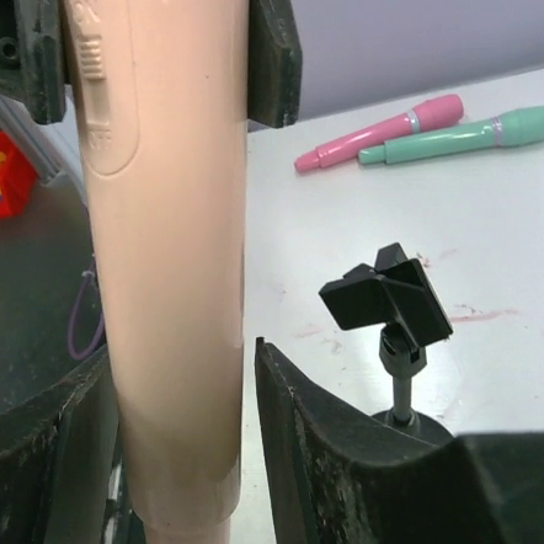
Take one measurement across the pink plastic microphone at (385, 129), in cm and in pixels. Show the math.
Real size ~ 23.2 cm
Opposite edges: (295, 160), (461, 105)
Size in the image = sqrt((461 - 295)**2 + (160 - 105)**2) = 175 px
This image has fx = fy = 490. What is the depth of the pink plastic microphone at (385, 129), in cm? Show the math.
Depth = focal length * real size / size in the image = 490 * 23.2 / 175 = 65.0 cm
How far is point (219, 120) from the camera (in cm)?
8.6
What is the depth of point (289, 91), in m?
0.084
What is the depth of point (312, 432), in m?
0.080
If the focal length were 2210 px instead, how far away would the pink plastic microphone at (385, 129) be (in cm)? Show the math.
Depth = focal length * real size / size in the image = 2210 * 23.2 / 175 = 293.0 cm
